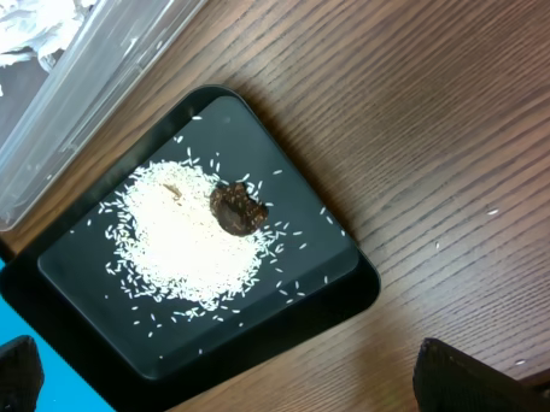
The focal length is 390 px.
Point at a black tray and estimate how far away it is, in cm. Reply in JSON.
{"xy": [147, 372], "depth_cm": 38.5}
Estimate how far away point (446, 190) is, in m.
0.27
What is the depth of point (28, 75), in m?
0.29
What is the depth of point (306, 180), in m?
0.28
